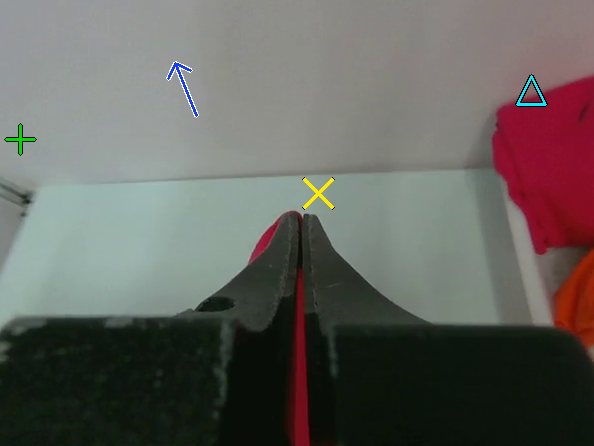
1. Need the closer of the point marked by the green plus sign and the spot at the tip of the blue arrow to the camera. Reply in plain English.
the spot at the tip of the blue arrow
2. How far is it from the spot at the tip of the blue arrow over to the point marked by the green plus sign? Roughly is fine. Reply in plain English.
Roughly 31 centimetres.
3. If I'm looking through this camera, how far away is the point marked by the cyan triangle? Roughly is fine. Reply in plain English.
Roughly 38 centimetres from the viewpoint.
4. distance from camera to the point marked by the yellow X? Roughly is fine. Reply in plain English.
Estimated at 59 centimetres.
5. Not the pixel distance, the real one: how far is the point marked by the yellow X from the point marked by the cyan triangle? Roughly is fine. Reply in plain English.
Straight line: 31 centimetres.
